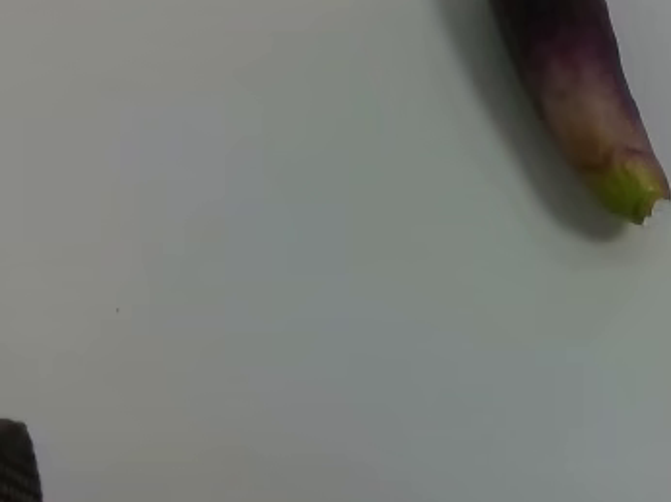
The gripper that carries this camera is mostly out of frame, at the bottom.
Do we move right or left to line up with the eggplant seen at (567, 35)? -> Compared with the jaws, the eggplant seen at (567, 35) is off to the right.
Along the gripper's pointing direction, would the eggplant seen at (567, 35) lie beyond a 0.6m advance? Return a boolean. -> false
